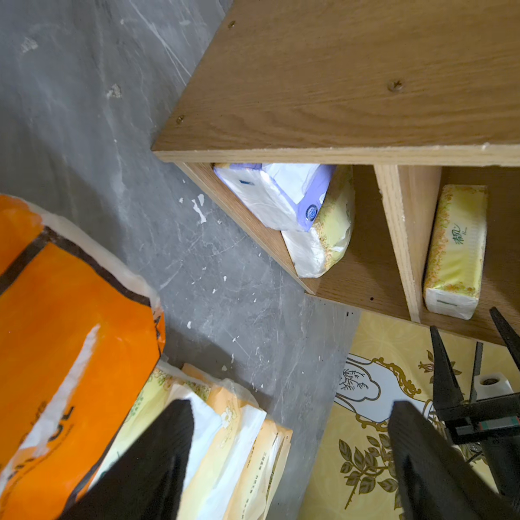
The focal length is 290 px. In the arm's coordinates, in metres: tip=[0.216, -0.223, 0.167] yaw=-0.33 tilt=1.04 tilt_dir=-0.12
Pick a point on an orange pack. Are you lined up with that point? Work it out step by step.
Orange pack: pixel (16, 327)
Spot straight below the gripper: (129, 338)
Gap right in the picture: about -0.038 m
Gap up in the picture: about 0.025 m
Picture right, in the arm's axes = (cos(yaw), sin(yaw)) = (cos(-0.33), sin(-0.33)) = (0.946, -0.324)
Picture up, in the arm's axes = (-sin(yaw), cos(yaw)) = (0.324, 0.946)
Move = gap right * picture right + gap up * picture up = -0.038 * (0.946, -0.324) + 0.025 * (0.324, 0.946) = (-0.028, 0.036) m
Goal = tip + move = (0.216, -0.223) + (-0.028, 0.036) = (0.188, -0.187) m
Distance to move = sqrt((-0.028)^2 + 0.036^2) = 0.046 m
Lined up (within 0.02 m)? 0.046 >= 0.02, so no
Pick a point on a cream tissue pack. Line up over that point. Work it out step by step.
Cream tissue pack: pixel (458, 237)
Spot straight below the gripper: (129, 338)
Gap right in the picture: about 0.292 m
Gap up in the picture: about 0.001 m
Picture right, in the arm's axes = (cos(yaw), sin(yaw)) = (cos(-0.33), sin(-0.33)) = (0.946, -0.324)
Picture up, in the arm's axes = (-sin(yaw), cos(yaw)) = (0.324, 0.946)
Move = gap right * picture right + gap up * picture up = 0.292 * (0.946, -0.324) + 0.001 * (0.324, 0.946) = (0.277, -0.094) m
Goal = tip + move = (0.216, -0.223) + (0.277, -0.094) = (0.493, -0.317) m
Distance to move = sqrt(0.277^2 + (-0.094)^2) = 0.293 m
Lined up before moving (within 0.02 m)? 0.293 >= 0.02, so no
